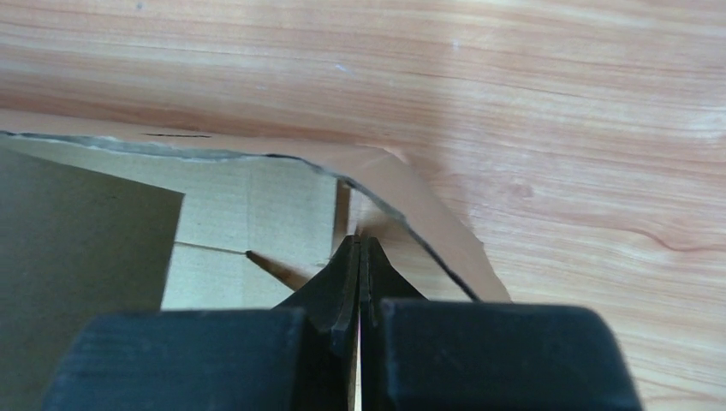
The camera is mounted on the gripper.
**Question:** Tell me if the surface at (x=567, y=196) is farther away than the surface at (x=20, y=79). True or false?
**Answer:** False

**Question:** Compute the depth of the surface at (x=209, y=20) in camera coordinates. Use centimetres. Leave out the unit.
**Answer:** 14.0

**Question:** The surface at (x=598, y=181) — depth? Use centimetres. Leave out the unit.
**Answer:** 13.3

**Question:** 23 centimeters — is the surface at (x=639, y=294) closer than that to the camera? True or false?
**Answer:** True

**Question:** I'm wondering how far the surface at (x=209, y=20) is from the surface at (x=509, y=110). Use centimetres. Leave out the unit.
**Answer:** 11.8

**Question:** What's the depth to the surface at (x=159, y=101)? Use centimetres. Leave out the unit.
**Answer:** 15.1

**Question:** Estimate the camera's range to the surface at (x=509, y=110). Use centimetres. Leave out the unit.
**Answer:** 13.2

**Question:** Tell me how far it is between the surface at (x=20, y=79) and the surface at (x=598, y=181). Use centimetres. Leave out the unit.
**Answer:** 24.1

